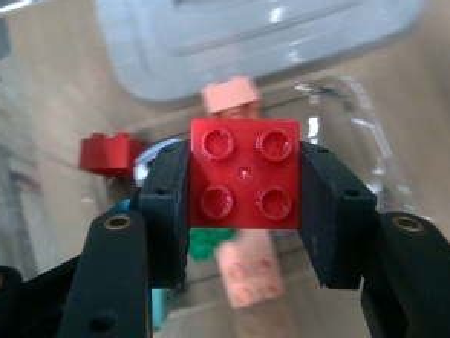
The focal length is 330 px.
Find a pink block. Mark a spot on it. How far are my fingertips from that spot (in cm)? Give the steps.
Where the fingertips would meet: pixel (235, 173), depth: about 11.2 cm
Pink block: pixel (247, 257), depth: about 19.0 cm
Ahead = object depth - fingertip depth = 19.0 - 11.2 = 7.8 cm
Right of the fingertips: about 1.3 cm
Down from the fingertips: about 5.3 cm
Distance = sqrt(ahead^2 + right^2 + down^2) = sqrt(7.8^2 + 1.3^2 + 5.3^2) = 9.5 cm
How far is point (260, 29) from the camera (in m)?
0.250
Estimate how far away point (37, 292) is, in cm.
6.3
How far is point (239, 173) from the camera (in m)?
0.104
